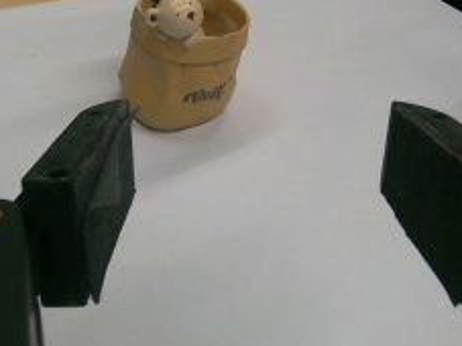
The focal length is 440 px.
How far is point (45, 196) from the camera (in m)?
0.068
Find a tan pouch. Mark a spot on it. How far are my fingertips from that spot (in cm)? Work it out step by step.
Where the fingertips would meet: at (256, 137), depth ≈ 11.2 cm
Tan pouch: at (178, 78), depth ≈ 28.2 cm
Ahead = object depth - fingertip depth = 28.2 - 11.2 = 17.0 cm
Right of the fingertips ≈ -3.4 cm
Down from the fingertips ≈ -2.8 cm
Total distance = √(ahead² + right² + down²) = √(17.0² + (-3.4)² + (-2.8)²) = 17.6 cm
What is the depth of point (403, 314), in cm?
24.4
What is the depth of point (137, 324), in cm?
21.1
